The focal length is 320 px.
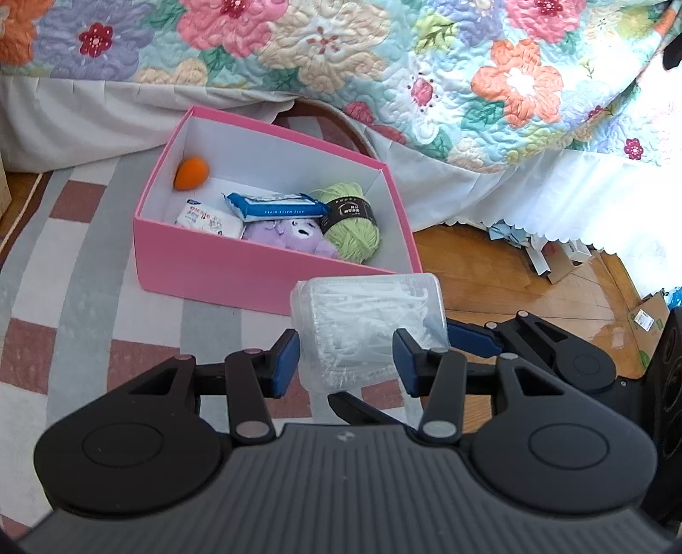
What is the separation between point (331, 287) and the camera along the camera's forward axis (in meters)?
0.16

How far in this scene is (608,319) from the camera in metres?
1.02

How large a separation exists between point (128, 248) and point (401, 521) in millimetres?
363

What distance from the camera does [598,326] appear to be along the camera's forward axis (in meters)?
0.90

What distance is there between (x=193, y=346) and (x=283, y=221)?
182 mm

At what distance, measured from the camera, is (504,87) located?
371 millimetres

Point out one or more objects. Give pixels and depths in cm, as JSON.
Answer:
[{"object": "floral quilt", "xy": [469, 85], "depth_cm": 37.1}, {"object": "white packet", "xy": [209, 220], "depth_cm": 34.6}, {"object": "pink box", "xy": [213, 264], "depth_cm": 26.2}, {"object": "checked rug", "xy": [77, 273], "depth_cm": 24.9}, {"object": "purple plush", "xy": [294, 239], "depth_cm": 36.7}, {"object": "blue packet", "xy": [277, 207], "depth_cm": 36.6}]

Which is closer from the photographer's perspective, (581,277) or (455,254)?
(455,254)

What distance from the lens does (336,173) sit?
439 millimetres

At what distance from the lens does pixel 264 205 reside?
357 millimetres

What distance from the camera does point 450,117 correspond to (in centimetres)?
41.8

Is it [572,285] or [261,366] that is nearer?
[261,366]

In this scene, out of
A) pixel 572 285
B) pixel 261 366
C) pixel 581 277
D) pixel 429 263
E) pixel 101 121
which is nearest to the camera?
pixel 261 366

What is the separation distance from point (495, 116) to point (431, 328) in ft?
1.28

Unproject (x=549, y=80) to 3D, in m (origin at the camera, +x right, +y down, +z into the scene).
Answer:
(0.336, -0.301, 0.374)

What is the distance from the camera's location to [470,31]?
316 mm

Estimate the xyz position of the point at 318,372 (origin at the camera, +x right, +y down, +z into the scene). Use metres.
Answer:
(-0.012, 0.050, 0.144)

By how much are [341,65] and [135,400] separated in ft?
1.32
